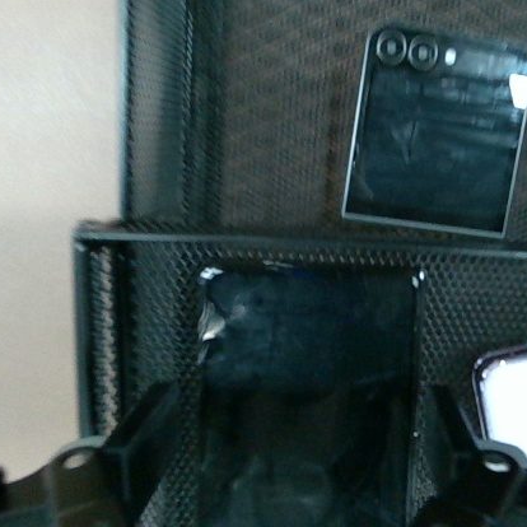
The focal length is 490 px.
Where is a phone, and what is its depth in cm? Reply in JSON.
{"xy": [443, 101], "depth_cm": 20.6}
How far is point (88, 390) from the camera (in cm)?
16.3
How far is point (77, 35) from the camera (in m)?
0.272
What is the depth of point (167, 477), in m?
0.197
